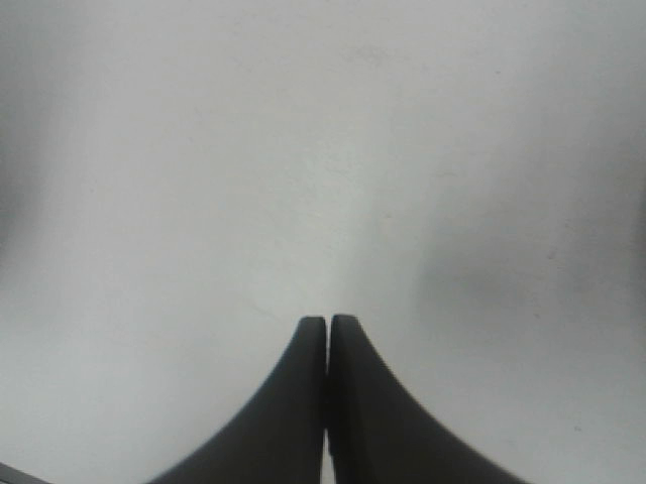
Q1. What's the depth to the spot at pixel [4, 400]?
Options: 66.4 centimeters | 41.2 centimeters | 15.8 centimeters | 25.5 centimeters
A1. 25.5 centimeters

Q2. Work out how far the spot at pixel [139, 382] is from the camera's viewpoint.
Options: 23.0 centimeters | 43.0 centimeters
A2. 23.0 centimeters

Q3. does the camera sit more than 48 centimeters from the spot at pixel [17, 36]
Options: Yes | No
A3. No

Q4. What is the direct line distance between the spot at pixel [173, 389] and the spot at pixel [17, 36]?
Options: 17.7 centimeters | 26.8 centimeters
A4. 17.7 centimeters

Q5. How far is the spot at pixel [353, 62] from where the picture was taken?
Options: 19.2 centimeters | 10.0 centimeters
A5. 19.2 centimeters

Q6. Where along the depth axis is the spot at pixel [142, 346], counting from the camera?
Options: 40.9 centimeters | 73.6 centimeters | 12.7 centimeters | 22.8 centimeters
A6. 22.8 centimeters

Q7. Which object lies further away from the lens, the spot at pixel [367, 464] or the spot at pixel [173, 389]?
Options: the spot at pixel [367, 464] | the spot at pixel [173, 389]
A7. the spot at pixel [173, 389]

